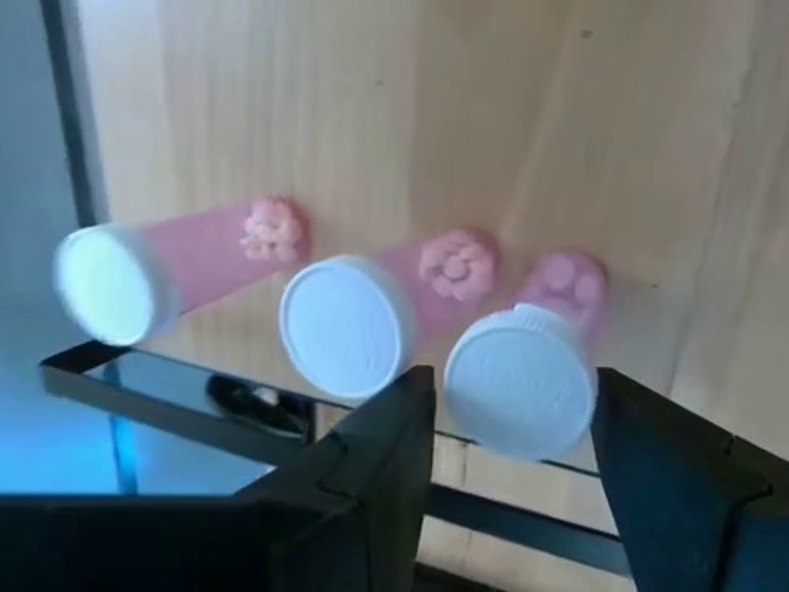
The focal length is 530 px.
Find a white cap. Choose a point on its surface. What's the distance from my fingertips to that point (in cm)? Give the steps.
Where the fingertips would meet: pixel (523, 393), depth ≈ 11.0 cm
White cap: pixel (520, 370), depth ≈ 8.8 cm
Ahead = object depth - fingertip depth = 8.8 - 11.0 = -2.2 cm
Right of the fingertips ≈ -0.2 cm
Down from the fingertips ≈ -0.8 cm
Straight-line distance = √(ahead² + right² + down²) = √((-2.2)² + (-0.2)² + (-0.8)²) = 2.3 cm
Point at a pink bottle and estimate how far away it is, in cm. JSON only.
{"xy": [138, 273], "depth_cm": 11.0}
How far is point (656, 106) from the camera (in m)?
0.125
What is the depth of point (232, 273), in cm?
14.2
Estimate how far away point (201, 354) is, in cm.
19.6
